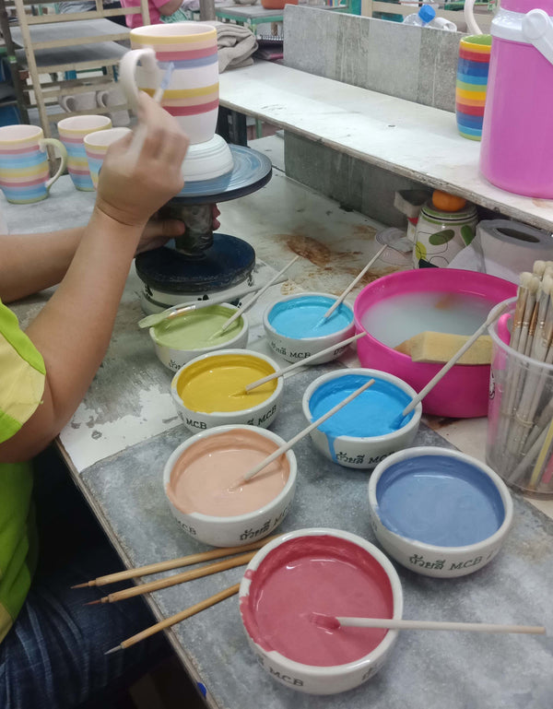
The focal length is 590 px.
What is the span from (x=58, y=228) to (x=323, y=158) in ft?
2.52

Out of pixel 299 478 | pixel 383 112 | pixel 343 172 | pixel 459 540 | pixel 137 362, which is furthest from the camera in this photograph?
pixel 343 172

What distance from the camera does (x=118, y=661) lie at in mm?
942

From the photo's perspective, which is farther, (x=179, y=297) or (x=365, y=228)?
(x=365, y=228)

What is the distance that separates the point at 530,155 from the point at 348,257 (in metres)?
0.56

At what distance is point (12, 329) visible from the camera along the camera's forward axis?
740mm

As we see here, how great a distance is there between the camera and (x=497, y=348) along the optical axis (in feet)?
2.48

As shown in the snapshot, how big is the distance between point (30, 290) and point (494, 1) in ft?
7.59

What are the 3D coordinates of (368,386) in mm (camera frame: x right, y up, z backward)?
(140, -49, -900)

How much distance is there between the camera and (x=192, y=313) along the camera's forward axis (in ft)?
3.63

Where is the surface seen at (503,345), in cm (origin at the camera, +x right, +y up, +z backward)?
(28, 1, -73)

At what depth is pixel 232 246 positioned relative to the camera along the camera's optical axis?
124cm

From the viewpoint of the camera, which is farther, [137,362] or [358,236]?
[358,236]

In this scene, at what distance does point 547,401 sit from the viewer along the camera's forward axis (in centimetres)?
73

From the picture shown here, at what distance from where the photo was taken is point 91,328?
86 cm

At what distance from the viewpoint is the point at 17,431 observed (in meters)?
0.74

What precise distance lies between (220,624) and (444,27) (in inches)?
56.5

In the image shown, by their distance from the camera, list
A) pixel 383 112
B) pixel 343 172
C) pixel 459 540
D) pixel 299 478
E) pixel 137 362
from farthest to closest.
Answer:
1. pixel 343 172
2. pixel 383 112
3. pixel 137 362
4. pixel 299 478
5. pixel 459 540

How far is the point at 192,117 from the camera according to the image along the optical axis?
3.32 ft

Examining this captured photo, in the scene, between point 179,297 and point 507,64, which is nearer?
point 507,64

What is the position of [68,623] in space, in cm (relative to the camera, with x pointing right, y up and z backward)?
(-32, -42, -92)

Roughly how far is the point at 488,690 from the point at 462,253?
2.58ft

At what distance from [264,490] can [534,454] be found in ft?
1.14
